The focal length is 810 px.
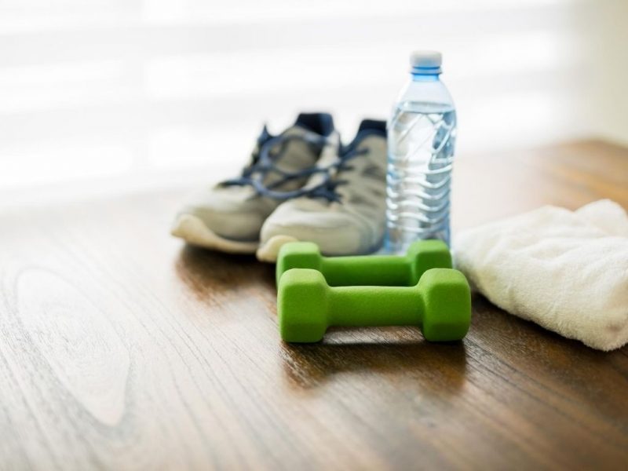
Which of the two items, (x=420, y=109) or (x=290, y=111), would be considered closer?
(x=420, y=109)

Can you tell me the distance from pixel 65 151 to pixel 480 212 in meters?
0.84

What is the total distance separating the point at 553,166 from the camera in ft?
5.42

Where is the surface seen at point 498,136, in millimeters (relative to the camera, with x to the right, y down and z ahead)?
(506, -273, 2219)

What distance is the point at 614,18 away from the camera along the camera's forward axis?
90.0 inches

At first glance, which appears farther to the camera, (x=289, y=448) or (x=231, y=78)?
(x=231, y=78)

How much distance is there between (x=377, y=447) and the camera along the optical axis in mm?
760

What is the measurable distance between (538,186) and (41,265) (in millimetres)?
906

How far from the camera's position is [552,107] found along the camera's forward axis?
230 centimetres

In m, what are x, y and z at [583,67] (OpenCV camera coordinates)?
(0.77, -0.48, 2.31)

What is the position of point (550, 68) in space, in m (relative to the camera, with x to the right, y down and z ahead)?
(0.66, -0.46, 2.25)

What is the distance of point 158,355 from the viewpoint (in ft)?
3.09

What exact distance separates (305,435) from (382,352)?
198 mm

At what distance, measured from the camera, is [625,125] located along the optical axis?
2.40 metres

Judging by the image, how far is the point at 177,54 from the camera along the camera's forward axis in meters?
1.70

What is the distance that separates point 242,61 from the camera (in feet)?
5.85

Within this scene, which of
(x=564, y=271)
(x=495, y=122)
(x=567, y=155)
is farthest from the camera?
(x=495, y=122)

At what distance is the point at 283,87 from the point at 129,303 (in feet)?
2.97

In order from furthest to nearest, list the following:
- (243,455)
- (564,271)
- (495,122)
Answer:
1. (495,122)
2. (564,271)
3. (243,455)

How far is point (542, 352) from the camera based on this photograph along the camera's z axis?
94 cm

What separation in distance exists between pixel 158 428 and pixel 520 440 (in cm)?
35

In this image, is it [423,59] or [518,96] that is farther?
[518,96]

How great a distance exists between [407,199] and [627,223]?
316 millimetres
